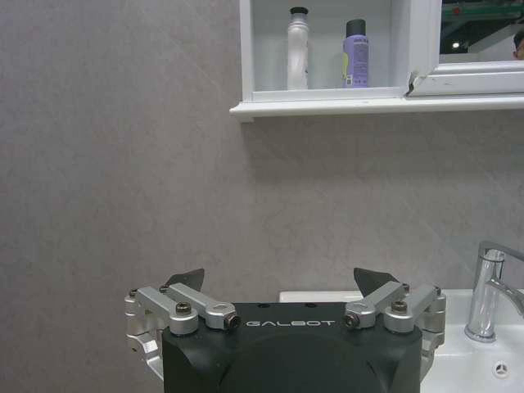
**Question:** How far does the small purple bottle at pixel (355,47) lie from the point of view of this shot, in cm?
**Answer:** 55.7 cm or so.

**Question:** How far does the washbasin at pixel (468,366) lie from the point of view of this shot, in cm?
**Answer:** 58.2 cm or so.

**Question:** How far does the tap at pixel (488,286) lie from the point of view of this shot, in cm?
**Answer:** 59.3 cm or so.

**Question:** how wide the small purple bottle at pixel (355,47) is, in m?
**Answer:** Somewhere near 0.042 m.

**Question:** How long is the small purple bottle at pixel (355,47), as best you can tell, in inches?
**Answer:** My estimate is 4.7 in.

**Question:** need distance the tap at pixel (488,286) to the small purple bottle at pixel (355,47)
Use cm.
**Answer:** The distance is about 49.9 cm.

